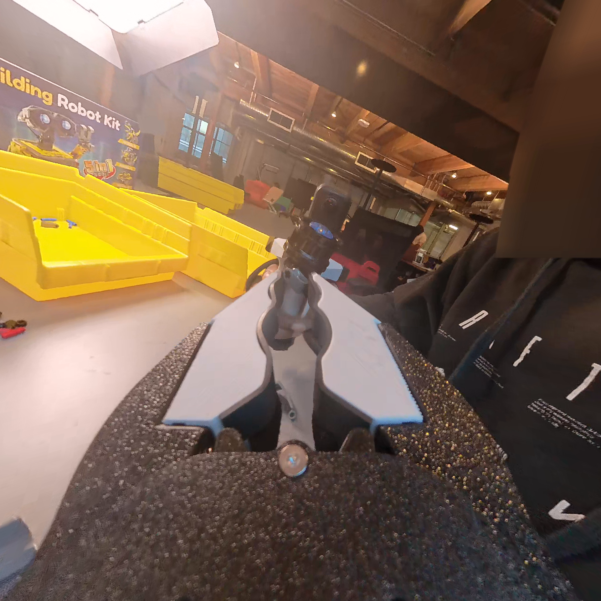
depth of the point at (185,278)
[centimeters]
47.3
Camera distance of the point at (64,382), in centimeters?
20.8
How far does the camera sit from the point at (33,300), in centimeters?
27.8
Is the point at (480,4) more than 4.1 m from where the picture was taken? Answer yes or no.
No
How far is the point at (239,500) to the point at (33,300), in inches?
14.4
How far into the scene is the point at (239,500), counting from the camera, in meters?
0.046
